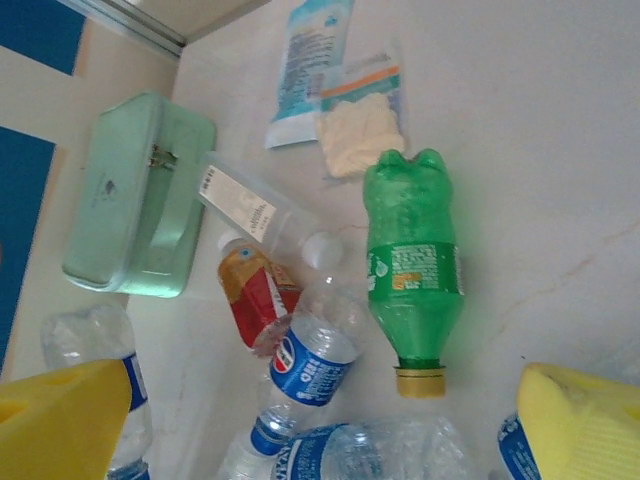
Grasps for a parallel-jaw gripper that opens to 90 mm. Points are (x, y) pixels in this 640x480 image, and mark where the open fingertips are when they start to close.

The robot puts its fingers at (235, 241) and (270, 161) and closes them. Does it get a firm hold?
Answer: Yes

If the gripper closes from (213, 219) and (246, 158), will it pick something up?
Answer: No

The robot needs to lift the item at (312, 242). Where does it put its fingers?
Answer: [[249, 244], [280, 176]]

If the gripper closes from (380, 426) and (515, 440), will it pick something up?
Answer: No

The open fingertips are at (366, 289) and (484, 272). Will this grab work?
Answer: Yes

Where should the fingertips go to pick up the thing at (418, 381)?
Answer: [[362, 265], [486, 248]]

